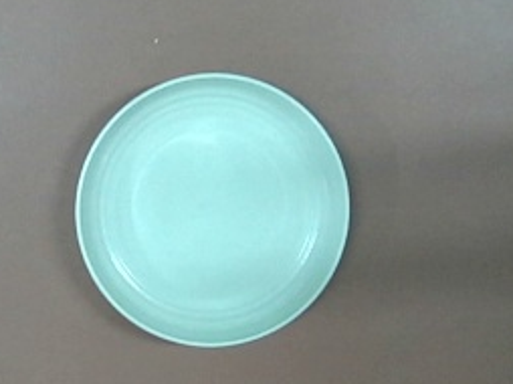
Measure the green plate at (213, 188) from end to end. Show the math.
Physical size ≈ 18.5 cm
Endpoints: (213, 73), (213, 346)
Apparent size = 346 - 73 = 273 px
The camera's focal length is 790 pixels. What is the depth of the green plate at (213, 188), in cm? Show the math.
Depth = focal length · physical size / apparent size = 790 · 18.5 / 273 = 53.5 cm
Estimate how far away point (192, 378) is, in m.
0.56
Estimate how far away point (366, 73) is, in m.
0.53
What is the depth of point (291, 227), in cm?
53.9
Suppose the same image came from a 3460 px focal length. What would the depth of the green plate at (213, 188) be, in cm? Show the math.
Depth = focal length · physical size / apparent size = 3460 · 18.5 / 273 = 234.5 cm
